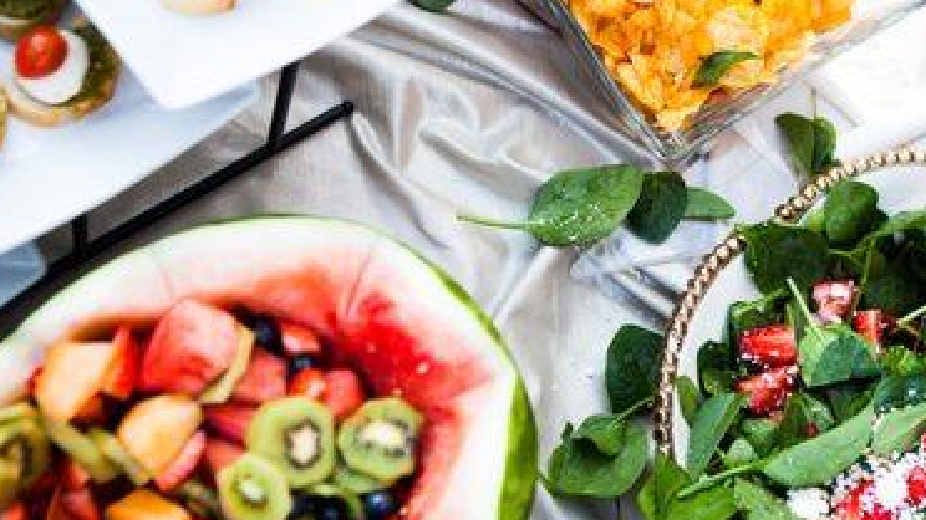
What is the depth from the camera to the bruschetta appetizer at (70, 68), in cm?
89.3
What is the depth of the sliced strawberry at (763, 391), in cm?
99.4
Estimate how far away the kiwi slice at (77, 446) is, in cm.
75.2
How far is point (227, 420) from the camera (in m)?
0.806
